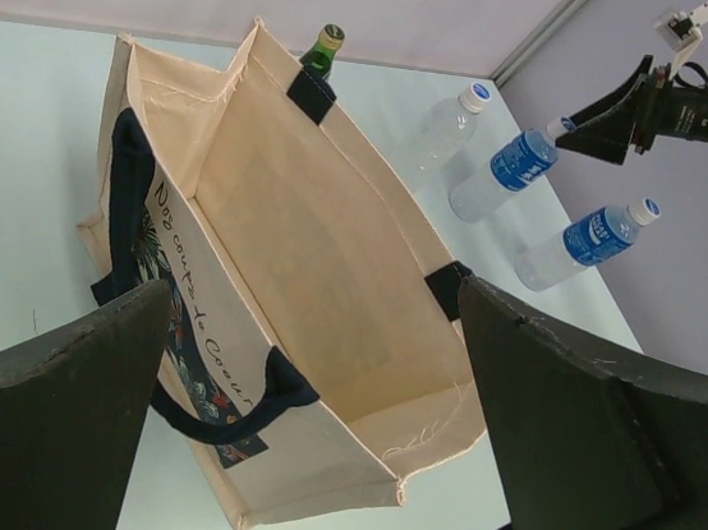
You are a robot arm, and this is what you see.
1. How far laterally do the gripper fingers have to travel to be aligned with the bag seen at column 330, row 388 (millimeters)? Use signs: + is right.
14
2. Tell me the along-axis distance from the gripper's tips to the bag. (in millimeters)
112
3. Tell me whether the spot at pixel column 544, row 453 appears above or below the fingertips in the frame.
below
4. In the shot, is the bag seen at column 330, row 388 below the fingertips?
yes
